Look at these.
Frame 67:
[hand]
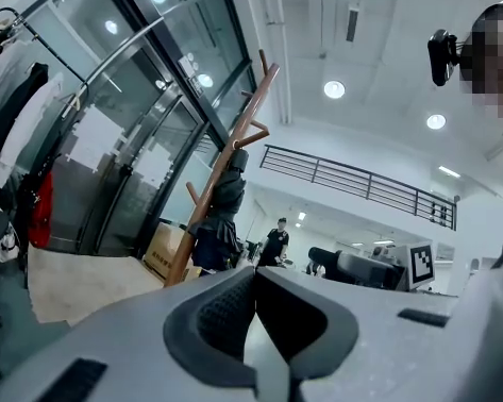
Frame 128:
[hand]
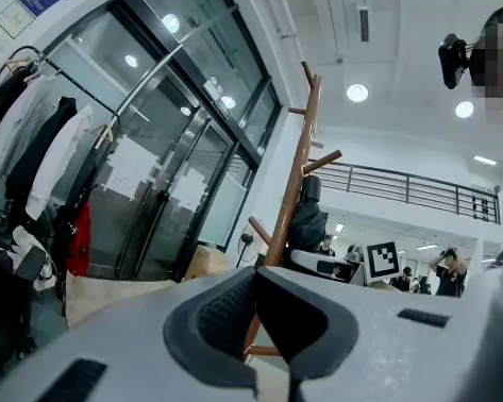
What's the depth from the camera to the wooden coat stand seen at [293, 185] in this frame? 1.1 ft
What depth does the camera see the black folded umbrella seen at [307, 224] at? 0.9 ft
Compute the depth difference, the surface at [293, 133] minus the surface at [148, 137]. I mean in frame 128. 8.0 ft
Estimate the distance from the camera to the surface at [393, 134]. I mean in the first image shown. 11.7 ft
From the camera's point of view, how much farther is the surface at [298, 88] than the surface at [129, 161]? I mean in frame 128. 6.2 ft
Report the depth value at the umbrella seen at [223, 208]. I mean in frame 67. 1.1 ft
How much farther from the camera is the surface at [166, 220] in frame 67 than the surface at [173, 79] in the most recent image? 3.3 ft
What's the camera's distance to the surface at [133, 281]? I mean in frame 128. 5.1 ft
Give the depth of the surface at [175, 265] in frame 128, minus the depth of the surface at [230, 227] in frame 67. 5.8 ft
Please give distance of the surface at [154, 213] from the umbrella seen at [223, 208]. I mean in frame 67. 7.3 ft
